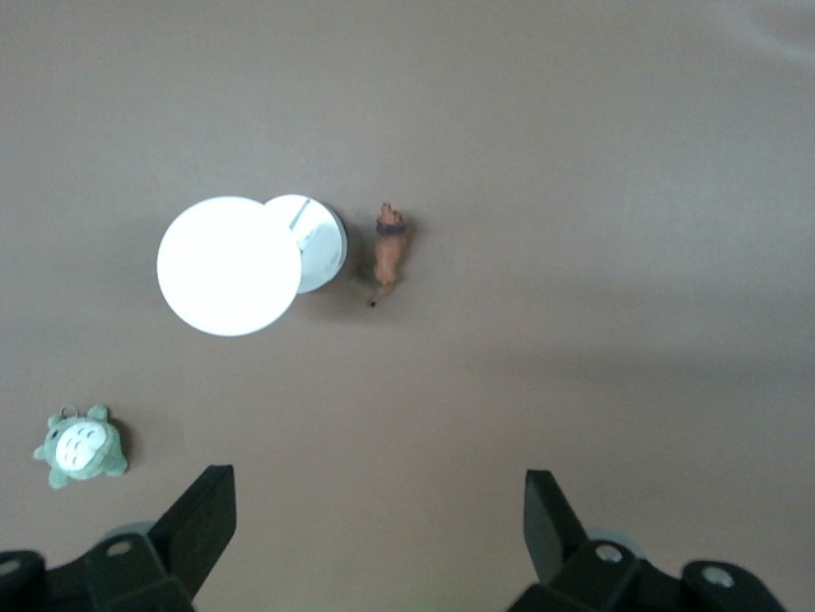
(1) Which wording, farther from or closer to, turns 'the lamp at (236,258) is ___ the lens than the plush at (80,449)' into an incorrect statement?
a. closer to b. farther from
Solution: b. farther from
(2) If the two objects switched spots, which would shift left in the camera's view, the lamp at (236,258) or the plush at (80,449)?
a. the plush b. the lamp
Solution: b. the lamp
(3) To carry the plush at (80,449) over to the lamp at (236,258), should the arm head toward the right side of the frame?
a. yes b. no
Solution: a. yes
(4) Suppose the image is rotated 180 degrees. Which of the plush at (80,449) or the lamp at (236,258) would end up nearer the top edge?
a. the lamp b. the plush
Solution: b. the plush
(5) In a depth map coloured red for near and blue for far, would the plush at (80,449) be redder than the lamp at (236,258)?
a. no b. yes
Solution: a. no
